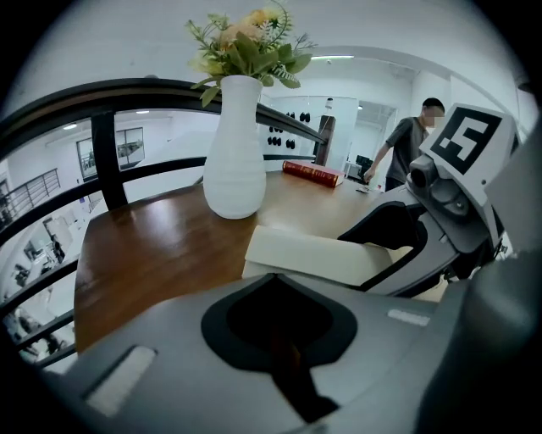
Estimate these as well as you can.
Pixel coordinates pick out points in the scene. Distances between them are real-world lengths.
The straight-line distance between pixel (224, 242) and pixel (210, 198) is 66 mm.
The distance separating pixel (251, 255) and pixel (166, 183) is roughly 1758 mm.
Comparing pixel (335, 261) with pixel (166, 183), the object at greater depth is pixel (166, 183).
